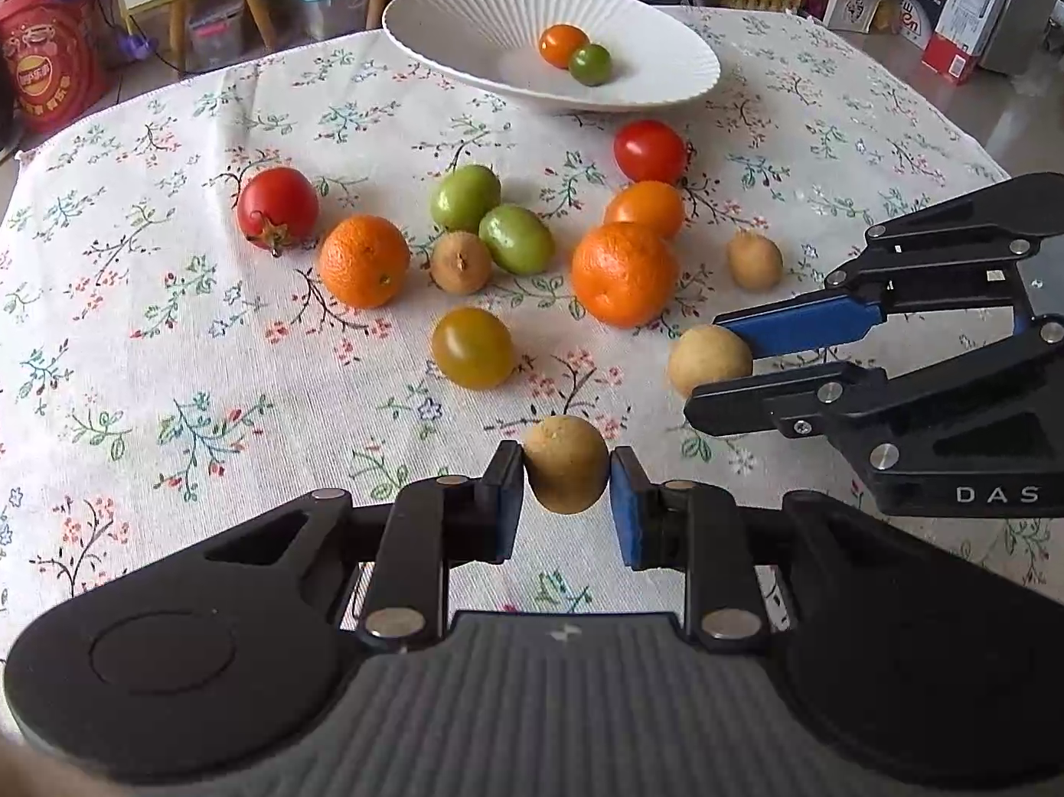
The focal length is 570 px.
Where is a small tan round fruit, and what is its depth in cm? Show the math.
Position in the image: (566, 453)
Opposite edges: (556, 415), (580, 512)
Span in pixels = √((580 - 556)² + (512 - 415)²) = 100 px
Physical span ≈ 2.8 cm
Depth = focal length · physical span / span in pixels = 570 · 2.8 / 100 = 16.0 cm
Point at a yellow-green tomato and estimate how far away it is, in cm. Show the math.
Position in the image: (471, 348)
Opposite edges: (442, 317), (506, 381)
Span in pixels = √((506 - 442)² + (381 - 317)²) = 91 px
Physical span ≈ 3.2 cm
Depth = focal length · physical span / span in pixels = 570 · 3.2 / 91 = 20.0 cm
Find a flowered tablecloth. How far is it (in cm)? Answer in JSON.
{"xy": [161, 339], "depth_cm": 20.1}
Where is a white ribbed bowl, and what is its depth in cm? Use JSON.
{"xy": [460, 25], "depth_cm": 33.6}
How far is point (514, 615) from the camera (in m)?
0.061
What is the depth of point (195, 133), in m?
0.286
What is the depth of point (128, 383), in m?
0.186
